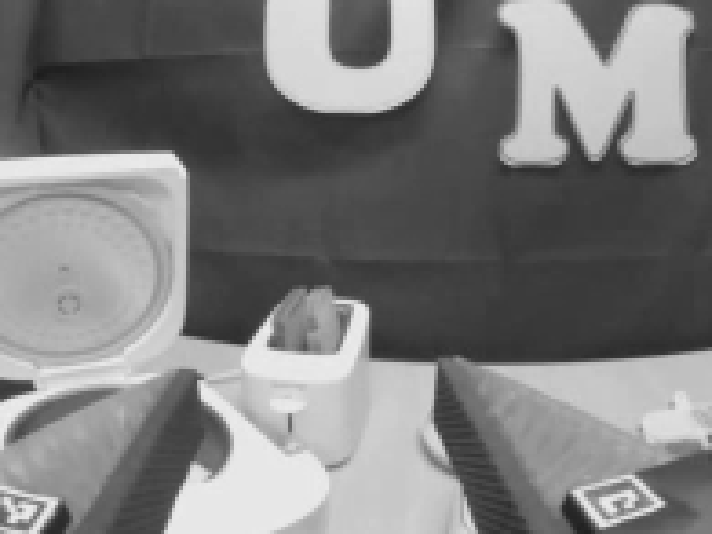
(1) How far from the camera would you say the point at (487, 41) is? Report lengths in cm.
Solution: 82.4
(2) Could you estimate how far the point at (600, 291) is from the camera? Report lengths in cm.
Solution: 92.9
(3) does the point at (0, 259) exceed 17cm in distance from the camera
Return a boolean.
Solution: True
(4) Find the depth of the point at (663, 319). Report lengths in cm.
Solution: 92.5
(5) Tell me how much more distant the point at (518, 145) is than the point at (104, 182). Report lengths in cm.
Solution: 42.6
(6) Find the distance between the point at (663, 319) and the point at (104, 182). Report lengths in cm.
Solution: 100.8
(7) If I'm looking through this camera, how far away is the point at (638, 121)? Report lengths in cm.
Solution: 80.1
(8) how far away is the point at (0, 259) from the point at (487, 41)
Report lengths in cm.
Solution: 84.0
